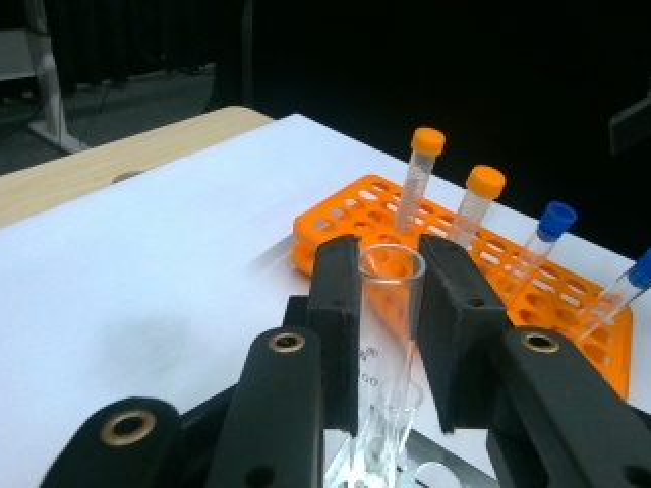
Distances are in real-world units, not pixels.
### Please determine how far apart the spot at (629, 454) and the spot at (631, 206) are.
around 120.0 cm

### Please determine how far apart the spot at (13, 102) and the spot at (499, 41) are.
around 185.9 cm

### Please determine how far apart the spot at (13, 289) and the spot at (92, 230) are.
around 7.3 cm

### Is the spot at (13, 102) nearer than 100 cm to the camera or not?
no

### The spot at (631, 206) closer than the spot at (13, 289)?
no

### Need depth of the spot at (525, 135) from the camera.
around 107.5 cm

